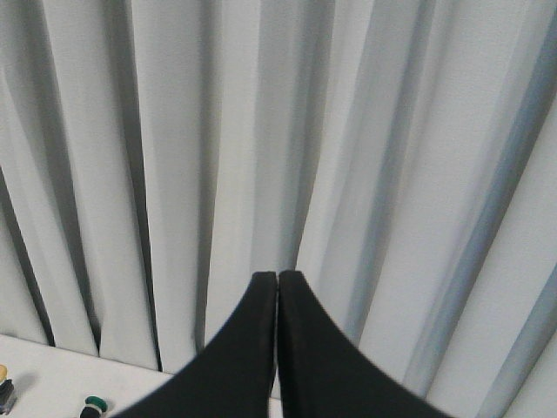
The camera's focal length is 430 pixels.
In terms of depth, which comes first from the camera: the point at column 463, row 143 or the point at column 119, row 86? the point at column 463, row 143
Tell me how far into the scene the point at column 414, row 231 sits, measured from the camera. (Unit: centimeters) 52.2 cm
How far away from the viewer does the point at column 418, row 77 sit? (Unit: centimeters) 44.2 cm
